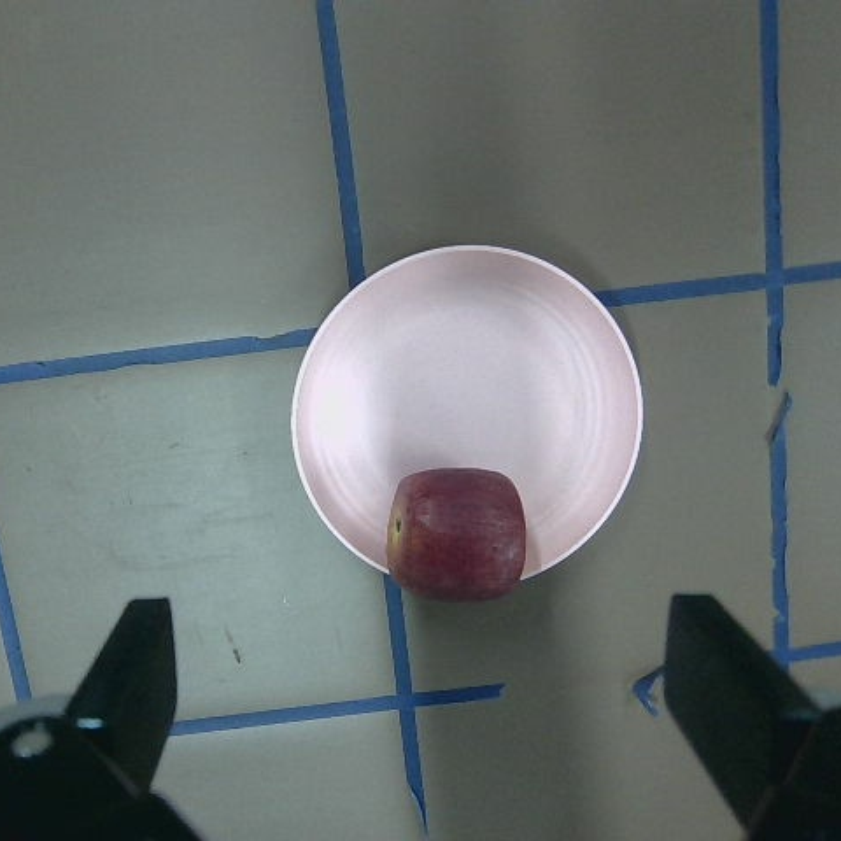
### In the left-right direction, how far is the apple seen at 456,521 from the fingers? Answer in m. Answer in a sentence.
It's 0.032m to the right.

### Am I, at my fingertips, closer than 0.7m to the bowl seen at 472,354?
Yes.

### In gripper-forward terms, how far away is the apple seen at 456,521 from the tips? Answer in m. Answer in a sentence.
The apple seen at 456,521 is 0.250m ahead.

